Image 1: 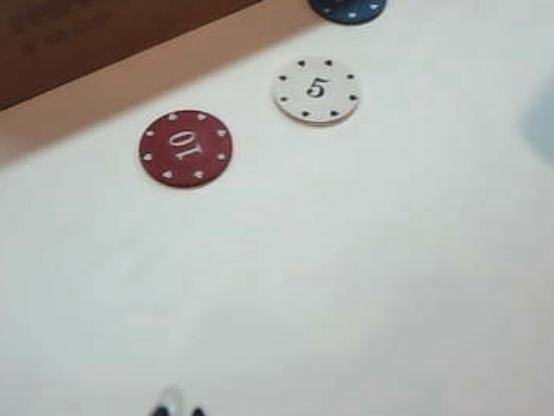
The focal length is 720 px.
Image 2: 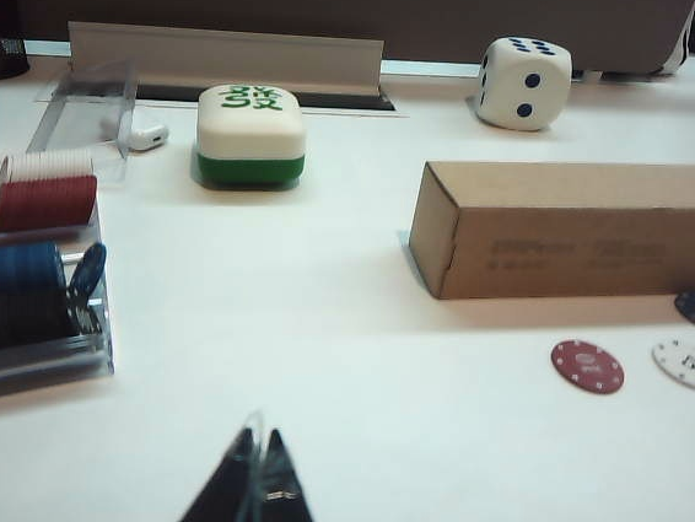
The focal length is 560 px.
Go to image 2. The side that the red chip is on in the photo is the right.
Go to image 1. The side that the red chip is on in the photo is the left.
